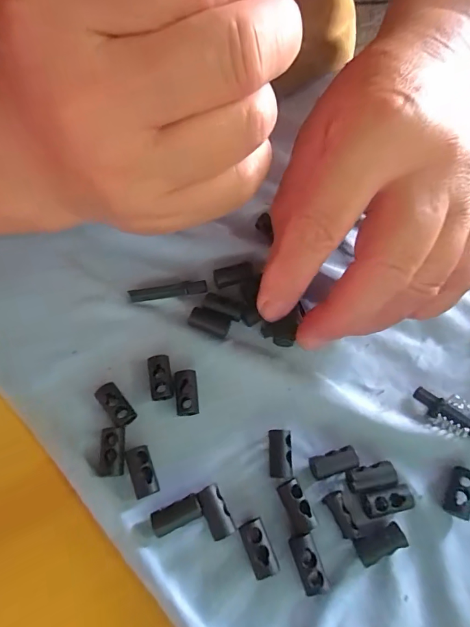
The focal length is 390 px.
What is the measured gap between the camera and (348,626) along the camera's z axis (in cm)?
13.6

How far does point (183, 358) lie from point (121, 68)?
11.0 centimetres

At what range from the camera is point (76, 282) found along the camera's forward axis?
184mm

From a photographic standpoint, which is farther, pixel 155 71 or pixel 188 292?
pixel 188 292

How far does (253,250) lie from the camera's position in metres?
0.187

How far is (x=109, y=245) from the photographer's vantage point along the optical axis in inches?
7.60

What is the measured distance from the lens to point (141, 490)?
5.78 inches

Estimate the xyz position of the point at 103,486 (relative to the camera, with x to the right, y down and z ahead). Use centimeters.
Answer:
(-5.0, 6.6, 14.8)

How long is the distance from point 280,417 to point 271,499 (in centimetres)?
3.1

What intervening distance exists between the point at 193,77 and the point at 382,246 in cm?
7.8

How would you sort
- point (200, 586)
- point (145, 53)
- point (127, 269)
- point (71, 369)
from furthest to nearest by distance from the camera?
point (127, 269) → point (71, 369) → point (200, 586) → point (145, 53)

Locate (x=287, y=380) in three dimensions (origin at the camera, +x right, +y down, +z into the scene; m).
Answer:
(0.022, 0.028, 0.165)

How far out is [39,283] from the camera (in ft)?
0.594

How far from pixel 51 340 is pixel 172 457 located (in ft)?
0.239

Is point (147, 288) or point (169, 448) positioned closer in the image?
point (169, 448)

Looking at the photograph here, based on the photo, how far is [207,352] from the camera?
0.560 feet

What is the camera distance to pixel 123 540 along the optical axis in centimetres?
14.0

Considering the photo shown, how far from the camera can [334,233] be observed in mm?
135

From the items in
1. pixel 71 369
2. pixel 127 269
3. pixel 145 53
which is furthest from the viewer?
pixel 127 269

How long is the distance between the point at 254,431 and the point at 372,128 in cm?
11.9

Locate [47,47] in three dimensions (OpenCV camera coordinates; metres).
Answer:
(-0.044, -0.063, 0.092)

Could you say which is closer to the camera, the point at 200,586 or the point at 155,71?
the point at 155,71

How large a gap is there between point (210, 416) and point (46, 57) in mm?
130
